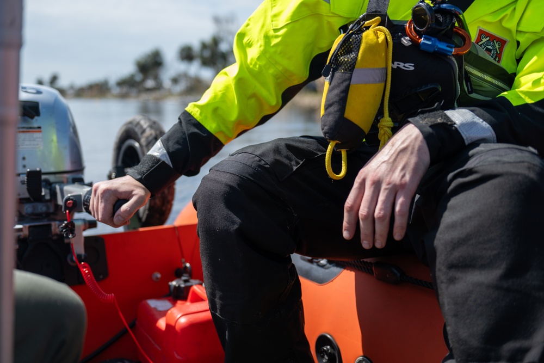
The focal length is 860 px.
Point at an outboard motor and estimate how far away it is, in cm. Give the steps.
Position in the image: (50, 187)
Opposite edges: (41, 86), (59, 280)
Apparent span = sqrt((59 - 41)^2 + (280 - 86)^2) = 195 px
Actual span ≈ 51.1 cm
Depth = focal length * actual span / apparent span = 860 * 51.1 / 195 = 225.4 cm
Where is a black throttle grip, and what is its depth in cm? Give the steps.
Position in the image: (88, 202)
Opposite edges: (83, 200), (127, 201)
Apparent span = sqrt((127 - 83)^2 + (201 - 200)^2) = 44 px
Actual span ≈ 9.8 cm
Depth = focal length * actual span / apparent span = 860 * 9.8 / 44 = 191.5 cm
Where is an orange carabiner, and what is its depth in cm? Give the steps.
Position in the image: (455, 30)
Opposite edges: (406, 30), (471, 44)
Apparent span = sqrt((471 - 406)^2 + (44 - 30)^2) = 66 px
Actual span ≈ 12.0 cm
Depth = focal length * actual span / apparent span = 860 * 12.0 / 66 = 156.4 cm
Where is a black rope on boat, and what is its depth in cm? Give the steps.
Position in the image: (385, 272)
Opposite edges: (335, 260), (433, 287)
Apparent span = sqrt((433 - 335)^2 + (287 - 260)^2) = 102 px
Actual span ≈ 20.1 cm
Depth = focal length * actual span / apparent span = 860 * 20.1 / 102 = 169.5 cm
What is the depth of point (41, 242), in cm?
205.6
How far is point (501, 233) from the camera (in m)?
1.270
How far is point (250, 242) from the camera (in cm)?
155.2
